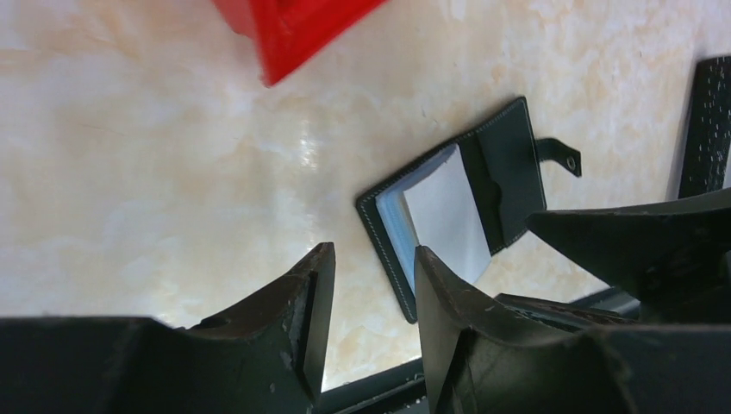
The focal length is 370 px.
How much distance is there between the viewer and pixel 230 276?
0.193 m

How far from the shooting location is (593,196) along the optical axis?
0.364 metres

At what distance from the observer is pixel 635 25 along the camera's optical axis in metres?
0.348

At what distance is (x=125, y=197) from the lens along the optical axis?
16.3 cm

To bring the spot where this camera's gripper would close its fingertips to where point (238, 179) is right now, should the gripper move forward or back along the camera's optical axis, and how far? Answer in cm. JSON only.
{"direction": "forward", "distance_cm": 3.7}

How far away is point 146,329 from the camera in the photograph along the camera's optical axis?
34 millimetres

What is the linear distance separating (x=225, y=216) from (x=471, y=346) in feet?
0.511

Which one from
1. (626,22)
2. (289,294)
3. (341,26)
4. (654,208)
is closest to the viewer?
(289,294)

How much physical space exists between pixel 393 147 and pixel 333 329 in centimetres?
12.0

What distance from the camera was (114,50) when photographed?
151mm

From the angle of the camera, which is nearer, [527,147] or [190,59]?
[190,59]

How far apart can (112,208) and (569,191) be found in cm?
34.6

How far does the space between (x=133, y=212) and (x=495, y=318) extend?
0.161 metres

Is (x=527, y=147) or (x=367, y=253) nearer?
(x=367, y=253)

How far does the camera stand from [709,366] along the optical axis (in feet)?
0.100

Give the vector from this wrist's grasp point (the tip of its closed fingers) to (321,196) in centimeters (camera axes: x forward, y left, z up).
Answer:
(6.3, 2.8, 2.5)

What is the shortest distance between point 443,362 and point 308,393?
3.6cm

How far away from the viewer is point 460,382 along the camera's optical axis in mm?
67

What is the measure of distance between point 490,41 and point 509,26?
2.3 centimetres

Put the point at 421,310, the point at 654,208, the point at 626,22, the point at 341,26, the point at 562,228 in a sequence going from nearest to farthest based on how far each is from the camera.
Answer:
the point at 421,310
the point at 341,26
the point at 654,208
the point at 562,228
the point at 626,22

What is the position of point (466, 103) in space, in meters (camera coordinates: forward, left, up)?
(0.256, -0.066, 0.072)

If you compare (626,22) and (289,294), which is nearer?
(289,294)

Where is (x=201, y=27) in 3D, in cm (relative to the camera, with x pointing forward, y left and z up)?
(16.6, 7.6, 8.1)

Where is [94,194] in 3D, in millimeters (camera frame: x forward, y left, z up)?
(157, 118, 5)

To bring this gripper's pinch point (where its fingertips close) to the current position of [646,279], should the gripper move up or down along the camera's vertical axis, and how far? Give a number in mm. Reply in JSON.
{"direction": "down", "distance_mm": 20}

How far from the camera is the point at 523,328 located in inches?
2.71

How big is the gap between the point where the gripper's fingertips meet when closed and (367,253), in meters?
0.087
